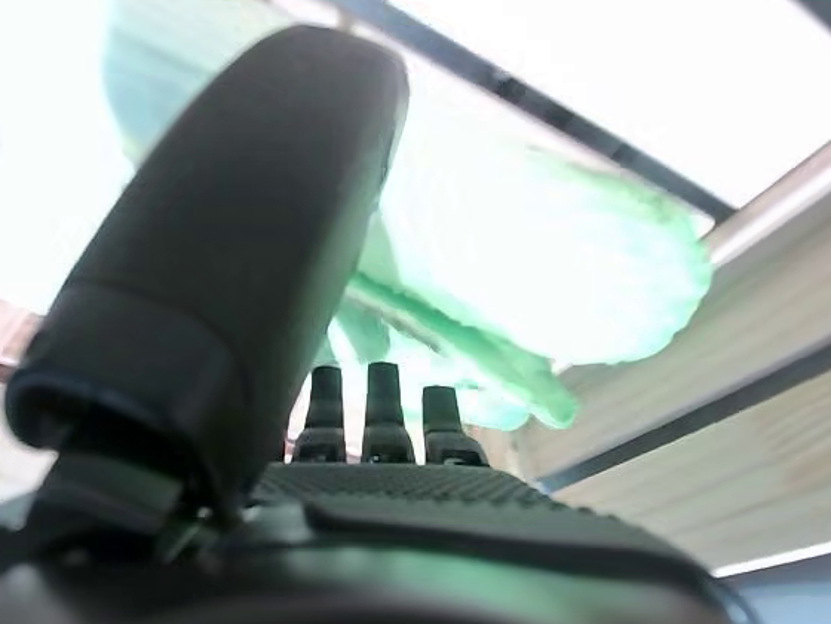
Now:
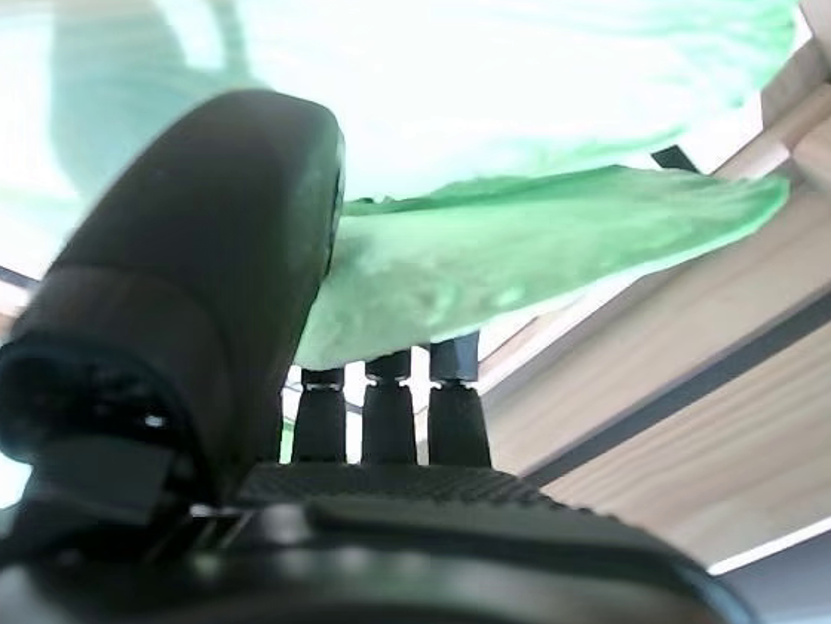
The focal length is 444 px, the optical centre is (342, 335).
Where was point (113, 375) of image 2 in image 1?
on the gripper
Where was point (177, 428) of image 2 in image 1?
on the gripper
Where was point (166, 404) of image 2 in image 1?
on the gripper
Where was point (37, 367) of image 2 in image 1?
on the gripper
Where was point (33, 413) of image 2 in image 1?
on the gripper
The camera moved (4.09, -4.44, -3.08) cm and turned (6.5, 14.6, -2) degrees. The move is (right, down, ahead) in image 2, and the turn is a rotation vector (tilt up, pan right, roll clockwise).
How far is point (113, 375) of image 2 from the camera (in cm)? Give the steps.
In image 1: it moves with the camera, so can't triangulate
Depth ≈ 5.5 cm
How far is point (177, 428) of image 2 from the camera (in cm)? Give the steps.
In image 1: it moves with the camera, so can't triangulate
Depth ≈ 5.7 cm
